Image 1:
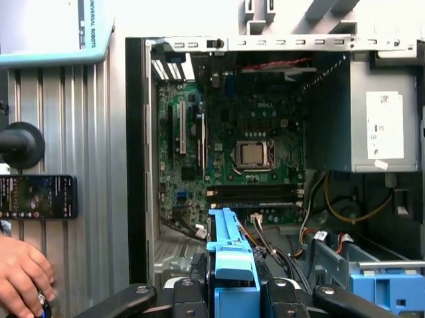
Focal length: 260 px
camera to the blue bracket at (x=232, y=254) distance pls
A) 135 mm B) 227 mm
A
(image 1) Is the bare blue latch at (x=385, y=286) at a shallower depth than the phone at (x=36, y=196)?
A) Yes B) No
A
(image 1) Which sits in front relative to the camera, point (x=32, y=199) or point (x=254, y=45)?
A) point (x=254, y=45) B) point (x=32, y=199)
A
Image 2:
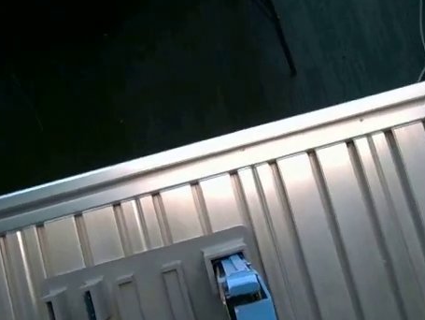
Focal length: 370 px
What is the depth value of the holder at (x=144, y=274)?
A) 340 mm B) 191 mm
A
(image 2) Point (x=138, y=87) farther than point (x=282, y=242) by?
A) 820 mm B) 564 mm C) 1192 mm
A
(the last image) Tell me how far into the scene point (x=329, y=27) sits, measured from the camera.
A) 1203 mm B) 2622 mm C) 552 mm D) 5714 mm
A
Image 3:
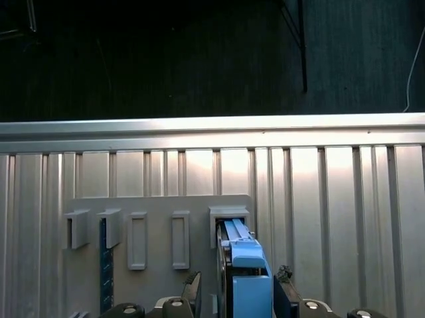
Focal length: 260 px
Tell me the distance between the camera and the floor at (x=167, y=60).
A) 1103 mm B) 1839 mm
A
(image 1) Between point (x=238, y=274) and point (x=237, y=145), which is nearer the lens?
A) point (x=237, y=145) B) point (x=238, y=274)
B
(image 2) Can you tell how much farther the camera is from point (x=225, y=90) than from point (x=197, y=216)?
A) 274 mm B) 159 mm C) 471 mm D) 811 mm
D
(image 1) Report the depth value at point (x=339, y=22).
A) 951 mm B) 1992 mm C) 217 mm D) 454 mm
D
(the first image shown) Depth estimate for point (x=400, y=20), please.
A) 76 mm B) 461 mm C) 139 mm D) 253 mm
B
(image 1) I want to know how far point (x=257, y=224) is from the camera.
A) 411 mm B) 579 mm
A
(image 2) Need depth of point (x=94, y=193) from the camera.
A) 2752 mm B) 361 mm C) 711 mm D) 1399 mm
B
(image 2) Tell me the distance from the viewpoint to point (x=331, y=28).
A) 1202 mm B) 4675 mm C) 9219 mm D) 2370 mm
A
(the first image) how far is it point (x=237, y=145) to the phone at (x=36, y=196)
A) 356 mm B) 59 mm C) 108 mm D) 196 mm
A
